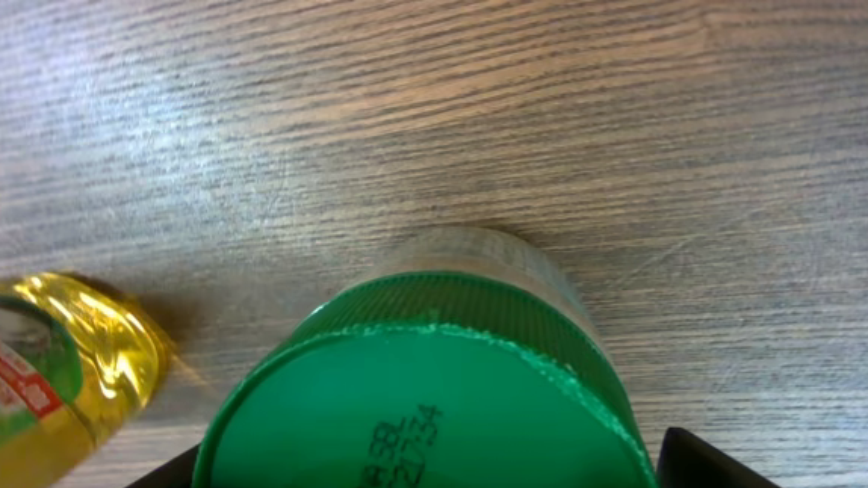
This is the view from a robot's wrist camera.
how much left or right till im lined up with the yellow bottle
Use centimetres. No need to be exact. left 11
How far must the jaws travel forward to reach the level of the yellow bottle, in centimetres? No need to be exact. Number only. 4
